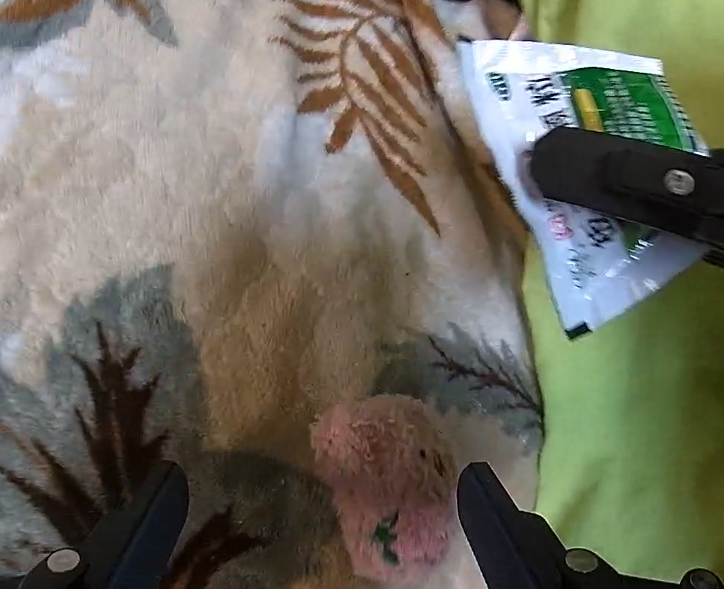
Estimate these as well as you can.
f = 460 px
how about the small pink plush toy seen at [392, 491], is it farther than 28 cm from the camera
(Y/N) N.
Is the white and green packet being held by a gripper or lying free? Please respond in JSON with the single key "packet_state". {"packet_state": "held by a gripper"}
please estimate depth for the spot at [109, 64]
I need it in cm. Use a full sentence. Looking through the camera, the spot at [109, 64] is about 15.2 cm away.
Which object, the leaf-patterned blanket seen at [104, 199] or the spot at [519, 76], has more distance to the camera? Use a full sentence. Between the leaf-patterned blanket seen at [104, 199] and the spot at [519, 76], the greater distance from the camera belongs to the leaf-patterned blanket seen at [104, 199].
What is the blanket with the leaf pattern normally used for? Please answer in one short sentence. It is normally used to keep a person warm.
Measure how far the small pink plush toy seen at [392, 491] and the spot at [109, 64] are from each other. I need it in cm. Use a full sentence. The direct distance between the small pink plush toy seen at [392, 491] and the spot at [109, 64] works out to 19.0 cm.
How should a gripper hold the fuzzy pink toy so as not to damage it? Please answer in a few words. Gently, with a light squeeze.
